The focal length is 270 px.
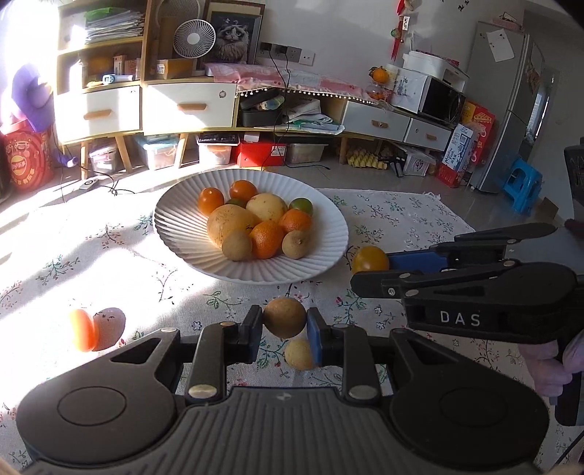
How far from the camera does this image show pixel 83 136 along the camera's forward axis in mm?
769

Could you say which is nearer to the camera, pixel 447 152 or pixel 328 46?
pixel 328 46

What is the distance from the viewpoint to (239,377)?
18.0 centimetres

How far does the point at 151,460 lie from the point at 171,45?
120.6 centimetres

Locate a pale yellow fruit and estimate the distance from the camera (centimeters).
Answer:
[298,353], 18.8 centimeters

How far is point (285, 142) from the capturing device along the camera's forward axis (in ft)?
3.839

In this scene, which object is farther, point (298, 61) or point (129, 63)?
point (298, 61)

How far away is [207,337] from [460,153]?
1.922 metres

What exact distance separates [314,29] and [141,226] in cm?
135.9

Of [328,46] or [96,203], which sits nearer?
[96,203]

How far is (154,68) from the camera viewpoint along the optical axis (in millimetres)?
768

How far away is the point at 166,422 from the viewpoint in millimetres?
48

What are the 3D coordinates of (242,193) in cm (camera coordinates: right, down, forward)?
(-4.8, -6.6, 30.7)

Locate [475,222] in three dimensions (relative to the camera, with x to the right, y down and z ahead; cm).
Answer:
(109.1, -15.9, 126.7)

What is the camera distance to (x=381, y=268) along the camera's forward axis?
0.172 m

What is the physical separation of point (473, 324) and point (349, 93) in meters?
1.296

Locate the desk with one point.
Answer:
(420, 219)

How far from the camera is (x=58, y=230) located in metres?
0.244

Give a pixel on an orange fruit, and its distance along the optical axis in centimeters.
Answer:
(82, 330), 15.4 centimeters

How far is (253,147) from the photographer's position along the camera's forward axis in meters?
1.122
